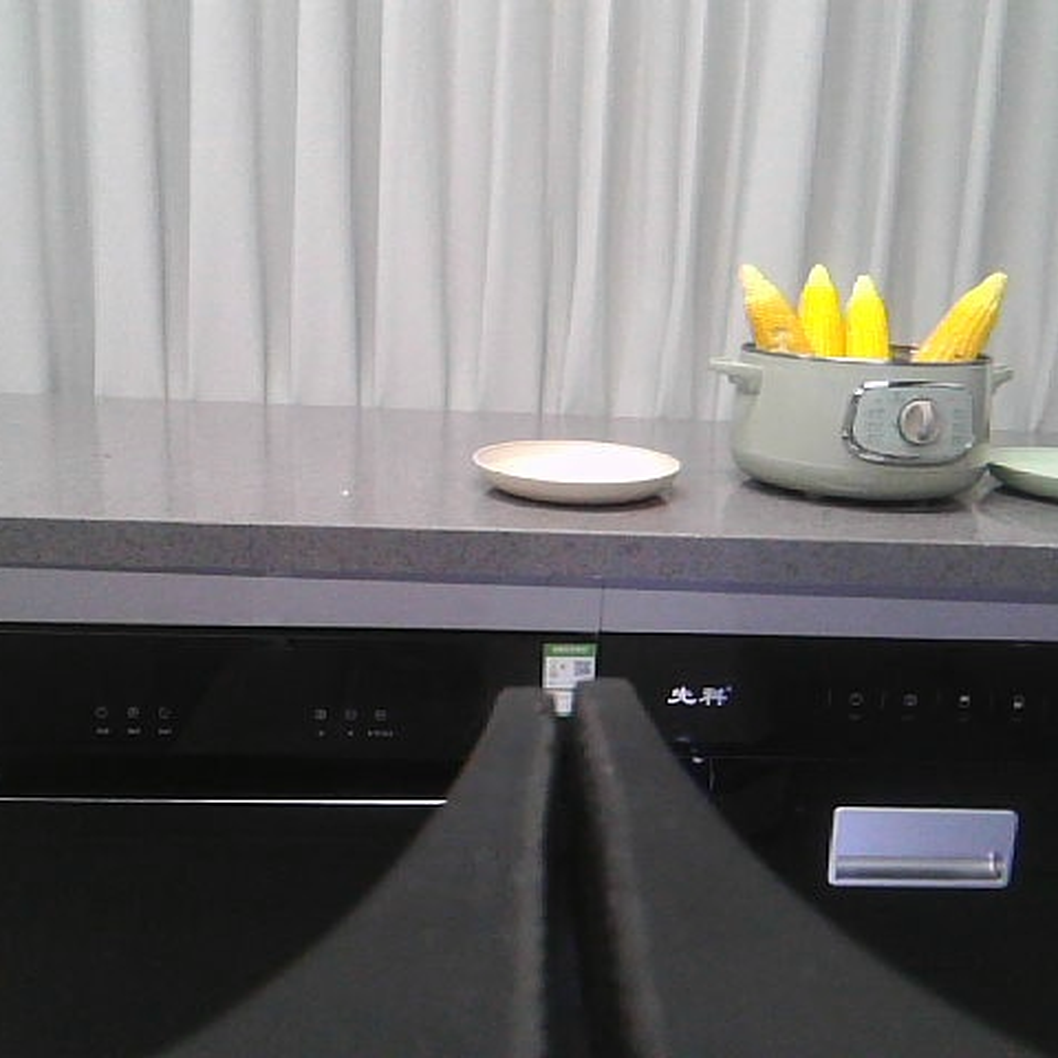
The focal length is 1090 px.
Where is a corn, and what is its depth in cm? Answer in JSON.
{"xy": [776, 329], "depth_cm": 102.9}
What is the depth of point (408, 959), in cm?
6.8
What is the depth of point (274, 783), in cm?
89.8
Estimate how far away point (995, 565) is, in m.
0.887
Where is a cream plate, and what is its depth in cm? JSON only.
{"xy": [519, 472], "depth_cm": 103.3}
